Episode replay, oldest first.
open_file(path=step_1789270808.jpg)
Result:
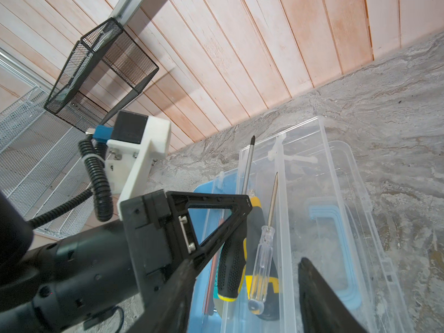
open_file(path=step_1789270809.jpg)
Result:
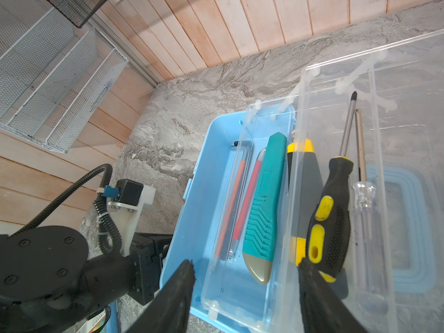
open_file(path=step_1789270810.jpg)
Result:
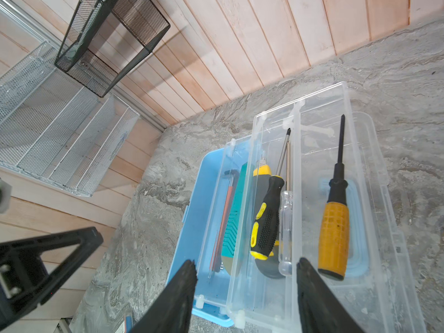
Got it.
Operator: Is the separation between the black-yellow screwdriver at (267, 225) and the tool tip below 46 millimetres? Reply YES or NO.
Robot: NO
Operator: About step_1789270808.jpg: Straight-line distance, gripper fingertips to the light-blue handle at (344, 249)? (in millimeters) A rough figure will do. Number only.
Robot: 222
